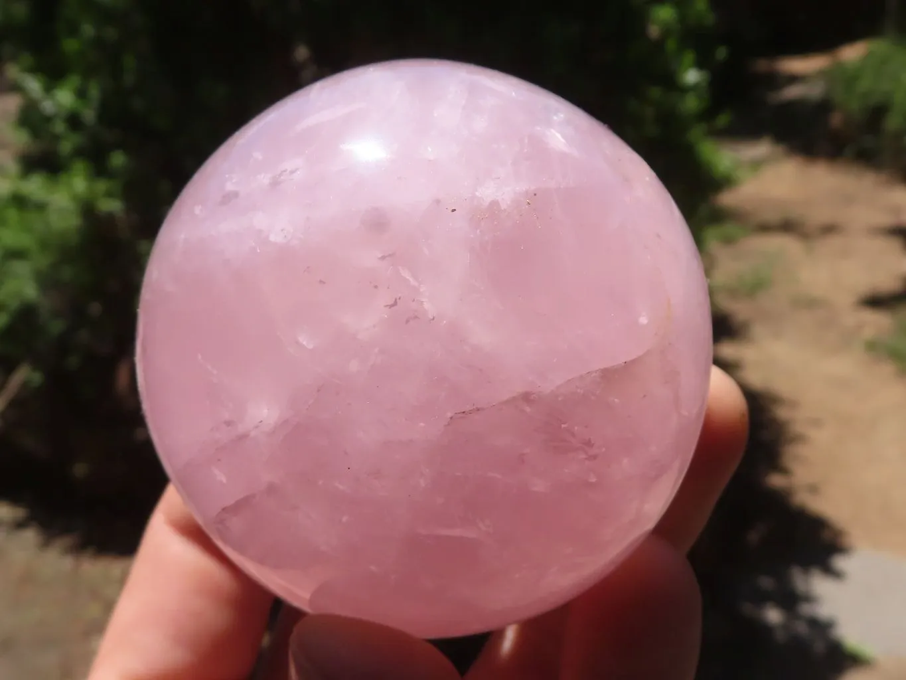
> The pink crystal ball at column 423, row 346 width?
6.8 cm.
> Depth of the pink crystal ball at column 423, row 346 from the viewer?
15.4 cm.
